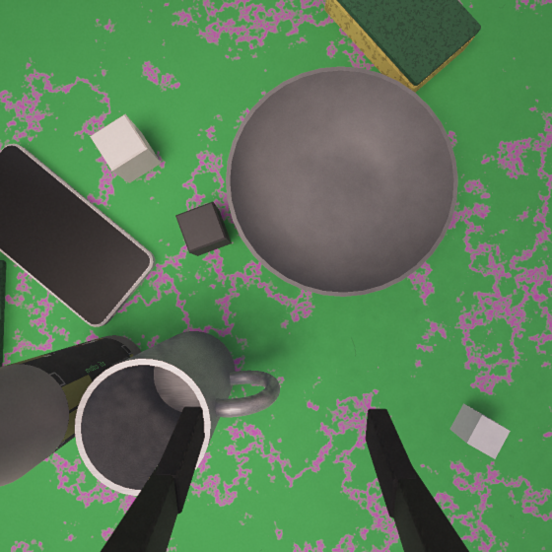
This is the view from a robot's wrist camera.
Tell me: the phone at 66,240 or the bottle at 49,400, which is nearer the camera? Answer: the bottle
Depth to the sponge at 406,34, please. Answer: approx. 25.4 centimeters
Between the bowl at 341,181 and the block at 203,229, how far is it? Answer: approx. 12.1 centimeters
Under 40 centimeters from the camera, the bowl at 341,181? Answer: yes
